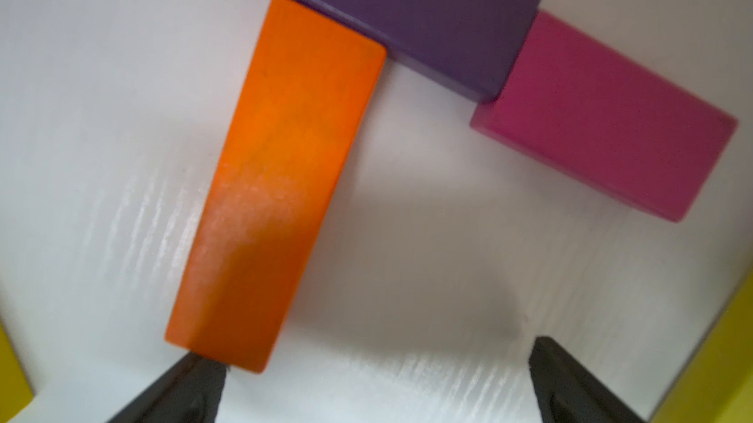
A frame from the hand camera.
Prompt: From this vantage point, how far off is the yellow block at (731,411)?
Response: roughly 95 mm

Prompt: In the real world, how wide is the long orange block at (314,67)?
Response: roughly 28 mm

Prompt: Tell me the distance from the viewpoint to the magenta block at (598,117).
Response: roughly 78 mm

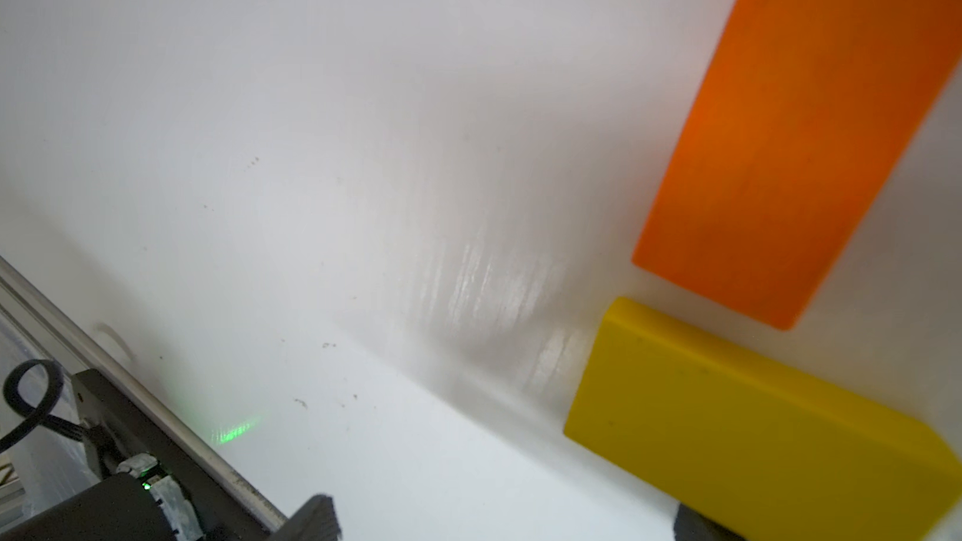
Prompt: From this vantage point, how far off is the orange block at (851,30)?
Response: roughly 55 mm

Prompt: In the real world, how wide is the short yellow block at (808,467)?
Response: roughly 31 mm

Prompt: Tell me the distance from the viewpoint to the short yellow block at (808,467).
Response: roughly 69 mm

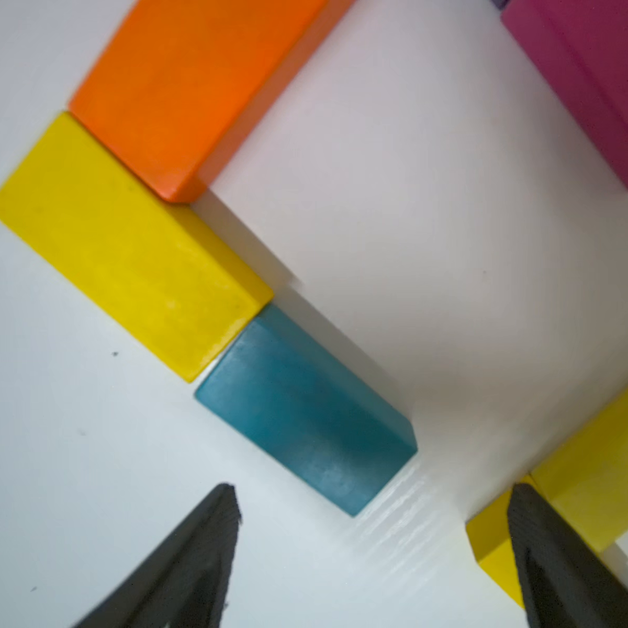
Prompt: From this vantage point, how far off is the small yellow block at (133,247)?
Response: roughly 85 mm

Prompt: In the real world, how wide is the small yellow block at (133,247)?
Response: roughly 29 mm

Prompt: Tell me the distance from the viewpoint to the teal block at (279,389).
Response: roughly 96 mm

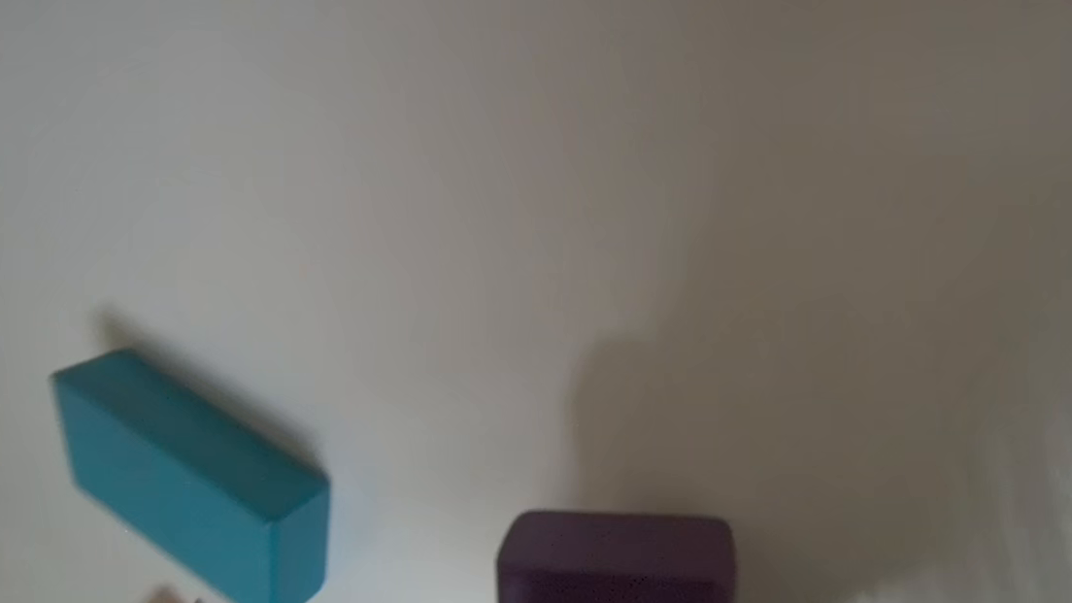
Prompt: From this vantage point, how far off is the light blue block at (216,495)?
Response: roughly 122 mm

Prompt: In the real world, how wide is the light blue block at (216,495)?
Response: roughly 31 mm

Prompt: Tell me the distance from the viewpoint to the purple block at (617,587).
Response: roughly 81 mm

